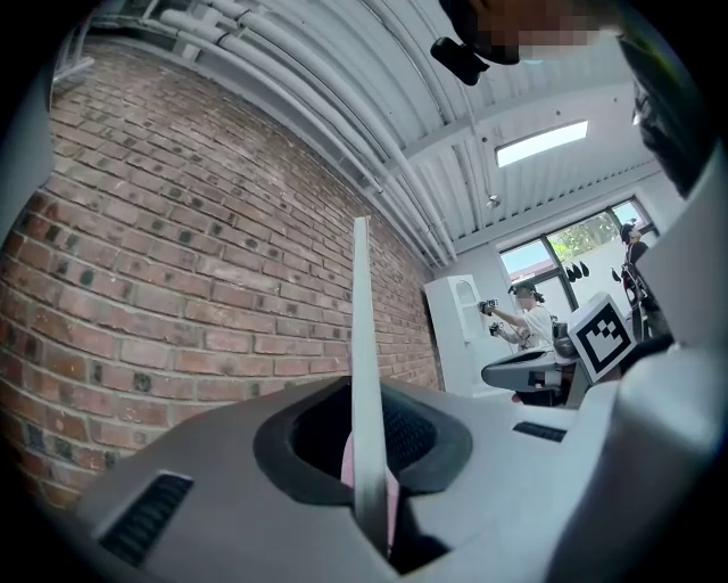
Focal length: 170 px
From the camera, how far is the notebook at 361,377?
0.088 m

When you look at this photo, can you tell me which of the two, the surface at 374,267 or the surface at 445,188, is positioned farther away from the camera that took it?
the surface at 445,188

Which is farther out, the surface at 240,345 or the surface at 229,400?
the surface at 240,345

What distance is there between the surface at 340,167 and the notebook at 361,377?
1.549 m

